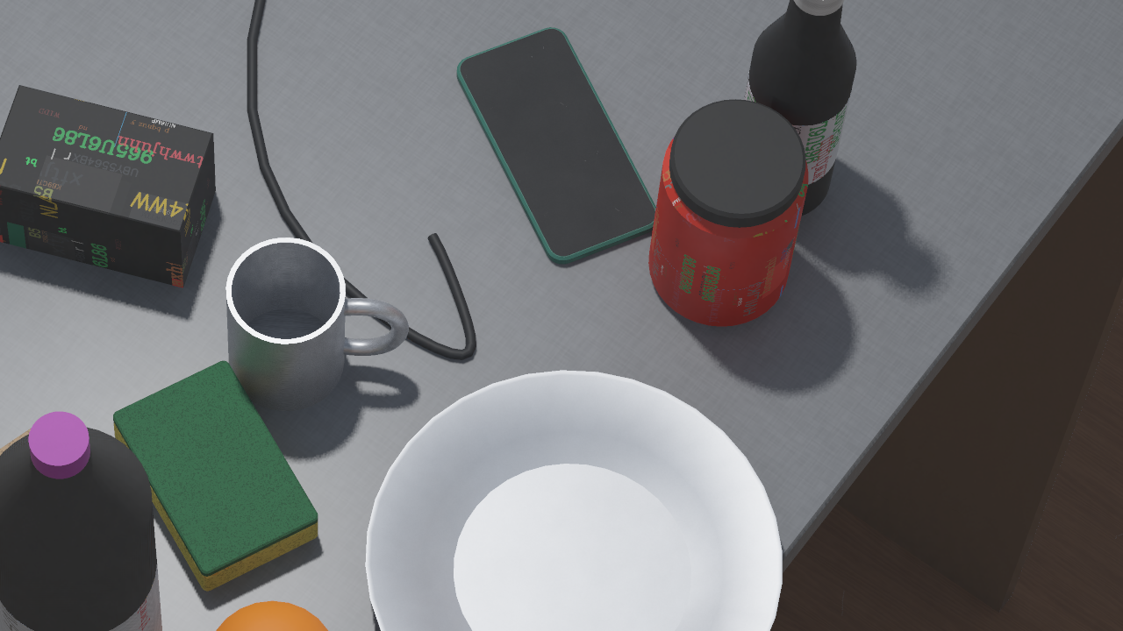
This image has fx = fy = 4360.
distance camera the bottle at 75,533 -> 2.21m
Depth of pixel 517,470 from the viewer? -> 2.51m
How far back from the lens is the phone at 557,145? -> 2.61m
